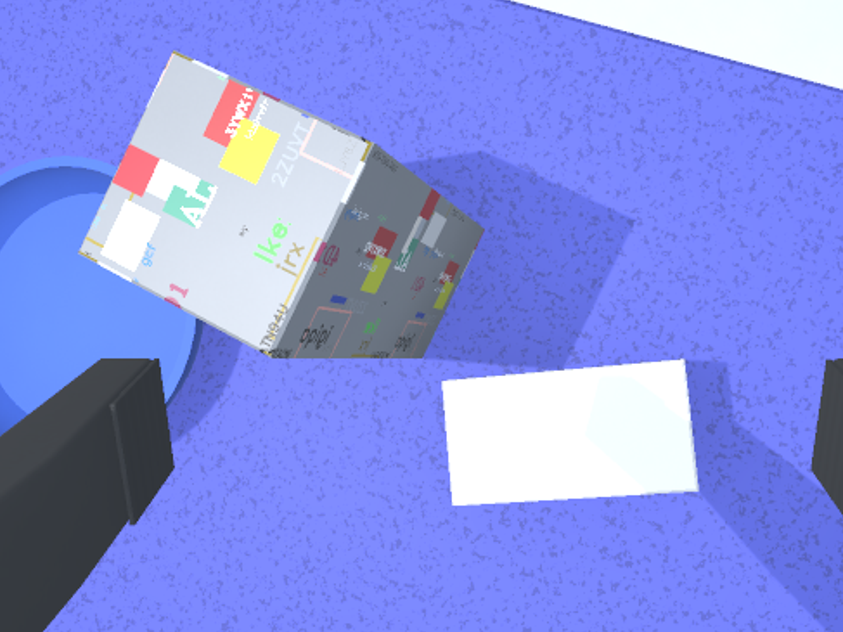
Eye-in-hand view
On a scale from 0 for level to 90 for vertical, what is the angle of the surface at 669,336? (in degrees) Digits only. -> 0
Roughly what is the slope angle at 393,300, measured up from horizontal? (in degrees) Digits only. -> 90
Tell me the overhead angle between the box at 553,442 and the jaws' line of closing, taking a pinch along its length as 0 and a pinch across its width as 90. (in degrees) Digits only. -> 5
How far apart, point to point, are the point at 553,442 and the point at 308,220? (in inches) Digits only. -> 4.2
